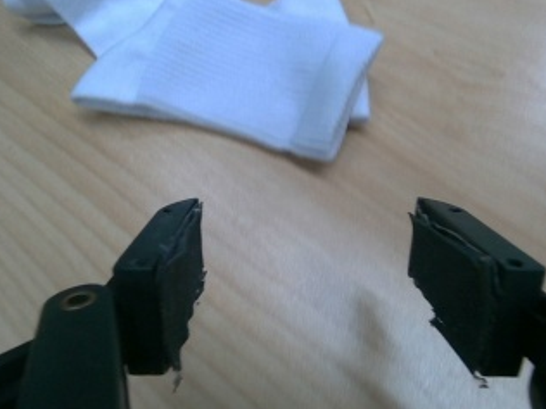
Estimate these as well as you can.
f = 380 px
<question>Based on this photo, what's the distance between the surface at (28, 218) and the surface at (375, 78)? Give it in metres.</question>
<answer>0.180 m.</answer>
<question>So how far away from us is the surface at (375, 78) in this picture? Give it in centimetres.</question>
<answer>19.3 cm.</answer>
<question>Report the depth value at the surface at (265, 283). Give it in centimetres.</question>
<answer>14.8 cm.</answer>
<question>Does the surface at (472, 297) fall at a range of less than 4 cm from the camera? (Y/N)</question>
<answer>N.</answer>
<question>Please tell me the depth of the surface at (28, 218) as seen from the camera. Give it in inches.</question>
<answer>6.7 in.</answer>
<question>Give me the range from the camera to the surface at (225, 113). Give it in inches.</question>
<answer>7.2 in.</answer>
